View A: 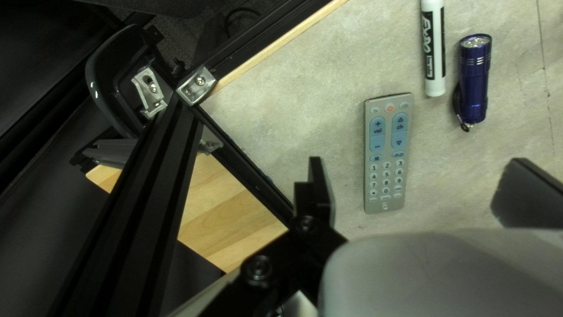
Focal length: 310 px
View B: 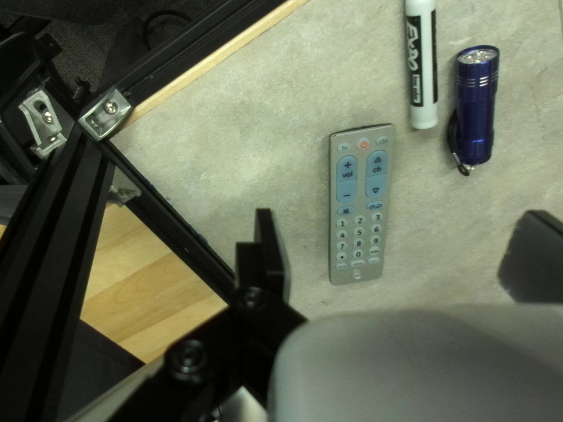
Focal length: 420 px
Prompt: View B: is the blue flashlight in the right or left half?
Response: right

